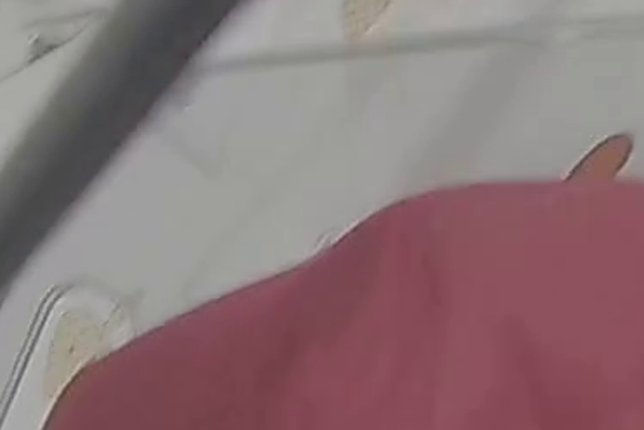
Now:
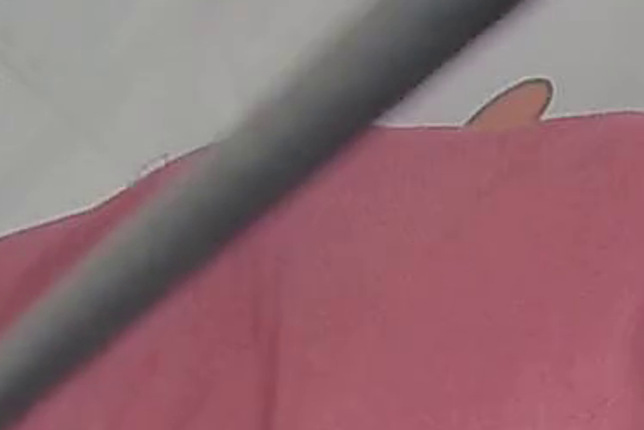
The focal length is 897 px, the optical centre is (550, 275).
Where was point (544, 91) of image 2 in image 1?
[626, 144]
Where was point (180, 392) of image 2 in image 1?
[401, 352]
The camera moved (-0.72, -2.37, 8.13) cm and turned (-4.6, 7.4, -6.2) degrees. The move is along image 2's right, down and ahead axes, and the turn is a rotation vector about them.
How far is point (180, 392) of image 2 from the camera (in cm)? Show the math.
In image 1: (401, 352)
Lens distortion: too large to triangulate
Estimated depth ≈ 14.3 cm
